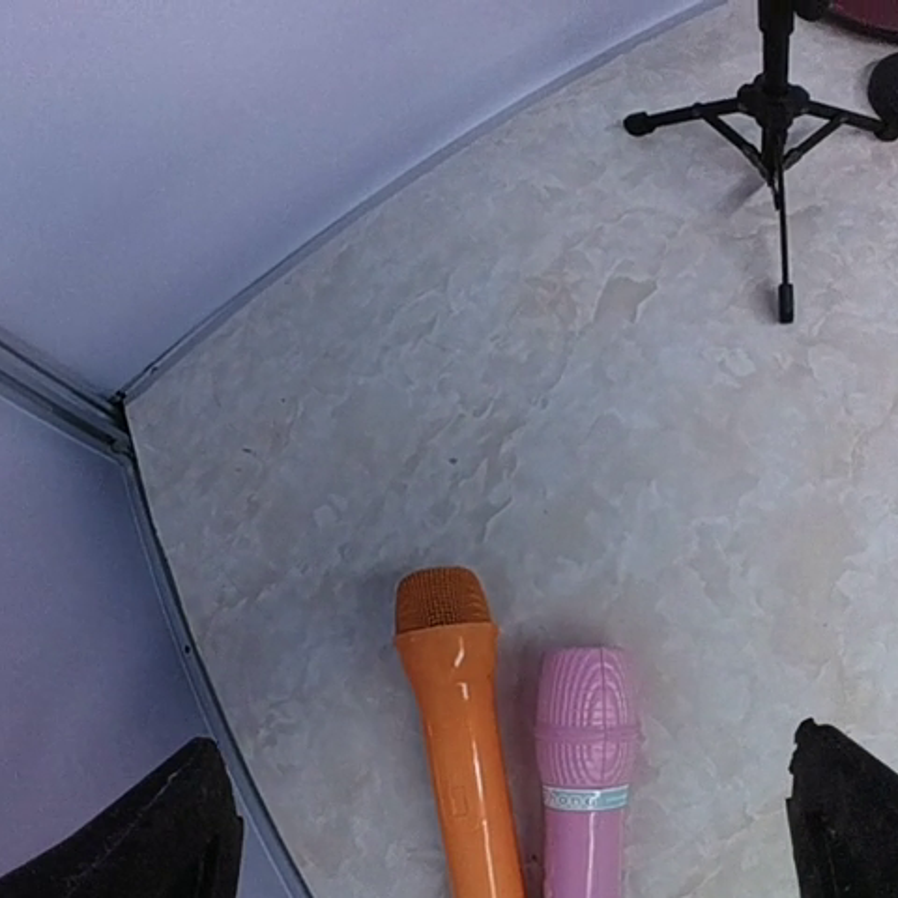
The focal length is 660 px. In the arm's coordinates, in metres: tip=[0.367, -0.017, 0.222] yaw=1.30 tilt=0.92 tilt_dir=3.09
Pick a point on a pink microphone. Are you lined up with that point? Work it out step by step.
Pink microphone: at (586, 734)
Going straight down, the gripper lands at: (630, 745)
Offset right in the image: about -0.017 m
Offset up in the image: about 0.007 m
Image right, in the arm's axes = (cos(yaw), sin(yaw)) = (cos(1.30), sin(1.30)) = (0.267, 0.964)
Image up, in the arm's axes = (-sin(yaw), cos(yaw)) = (-0.964, 0.267)
Move = offset right * image right + offset up * image up = -0.017 * (0.267, 0.964) + 0.007 * (-0.964, 0.267) = (-0.011, -0.015) m
New position = tip + move = (0.367, -0.017) + (-0.011, -0.015) = (0.356, -0.032) m
Length of the move = sqrt((-0.011)^2 + (-0.015)^2) = 0.019 m
Lined up (within 0.02 m)? 0.019 < 0.02, so yes
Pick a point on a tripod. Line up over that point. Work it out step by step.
Tripod: at (773, 101)
Going straight down, the gripper lands at: (630, 745)
Offset right in the image: about 0.119 m
Offset up in the image: about 0.306 m
Image right, in the arm's axes = (cos(yaw), sin(yaw)) = (cos(1.30), sin(1.30)) = (0.267, 0.964)
Image up, in the arm's axes = (-sin(yaw), cos(yaw)) = (-0.964, 0.267)
Move = offset right * image right + offset up * image up = 0.119 * (0.267, 0.964) + 0.306 * (-0.964, 0.267) = (-0.263, 0.196) m
New position = tip + move = (0.367, -0.017) + (-0.263, 0.196) = (0.104, 0.179) m
Length of the move = sqrt((-0.263)^2 + 0.196^2) = 0.328 m
Already lined up (within 0.02 m)? 0.328 >= 0.02, so no
